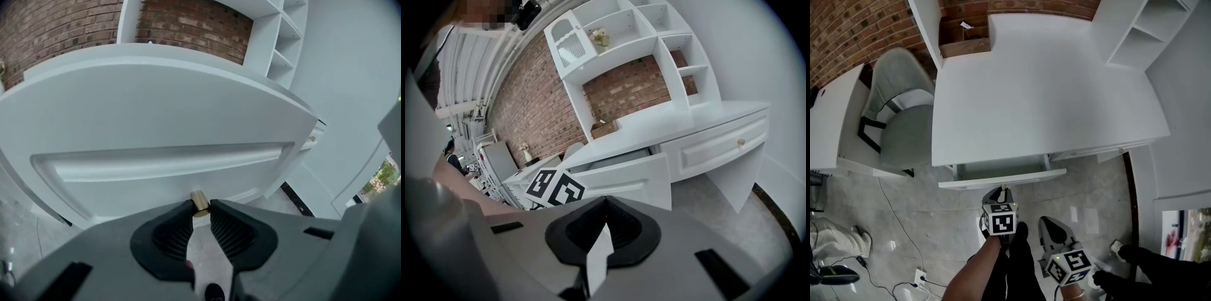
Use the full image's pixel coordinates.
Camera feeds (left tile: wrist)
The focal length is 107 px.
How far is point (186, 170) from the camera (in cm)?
8.0
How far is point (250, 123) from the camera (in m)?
0.074
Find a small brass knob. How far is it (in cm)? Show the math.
Location: (198, 201)
Edge pixels: (197, 189), (202, 216)
Span in pixels = √((202 − 197)² + (216 − 189)²) = 27 px
True span ≈ 2.3 cm
Depth = focal length × true span / span in pixels = 107 × 2.3 / 27 = 9.1 cm
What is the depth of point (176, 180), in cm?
8.1
